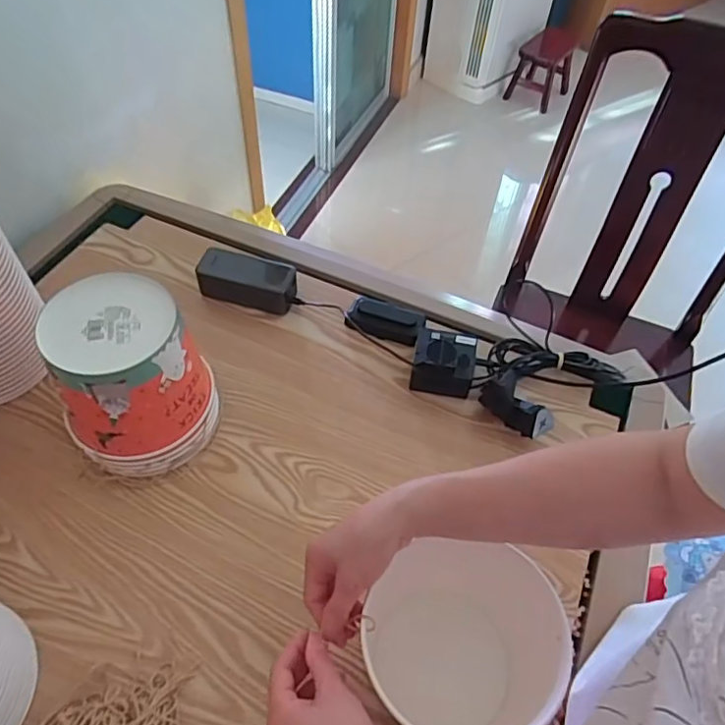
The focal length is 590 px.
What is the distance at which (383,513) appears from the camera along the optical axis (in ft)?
1.465

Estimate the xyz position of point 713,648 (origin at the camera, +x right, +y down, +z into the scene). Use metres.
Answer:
(0.170, 0.138, 0.283)

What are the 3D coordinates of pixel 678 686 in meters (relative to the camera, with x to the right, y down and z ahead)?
(0.176, 0.181, 0.327)

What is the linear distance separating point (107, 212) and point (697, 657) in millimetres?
963

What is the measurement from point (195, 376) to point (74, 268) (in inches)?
13.15

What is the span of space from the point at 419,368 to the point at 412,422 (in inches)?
2.69

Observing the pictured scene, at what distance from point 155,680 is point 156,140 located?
1.316 metres

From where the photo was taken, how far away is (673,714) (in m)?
0.319

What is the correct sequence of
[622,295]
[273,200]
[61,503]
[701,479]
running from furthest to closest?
[273,200] → [622,295] → [61,503] → [701,479]

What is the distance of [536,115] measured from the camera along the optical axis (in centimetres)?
260.7

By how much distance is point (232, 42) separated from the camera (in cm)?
141.3

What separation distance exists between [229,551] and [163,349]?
22.6cm

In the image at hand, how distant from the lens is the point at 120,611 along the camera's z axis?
582 mm

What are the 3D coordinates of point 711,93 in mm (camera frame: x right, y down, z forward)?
(604, -464, 1022)

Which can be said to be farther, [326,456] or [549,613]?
[326,456]

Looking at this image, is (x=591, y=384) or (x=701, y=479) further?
(x=591, y=384)

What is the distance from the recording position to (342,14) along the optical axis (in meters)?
2.124

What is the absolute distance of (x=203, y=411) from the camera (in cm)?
66.8

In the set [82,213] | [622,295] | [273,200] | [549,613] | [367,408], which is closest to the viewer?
[549,613]

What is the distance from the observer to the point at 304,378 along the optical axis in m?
0.760

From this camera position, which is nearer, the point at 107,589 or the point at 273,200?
the point at 107,589

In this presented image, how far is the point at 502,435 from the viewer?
0.726 meters

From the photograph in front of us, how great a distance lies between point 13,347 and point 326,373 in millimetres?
370
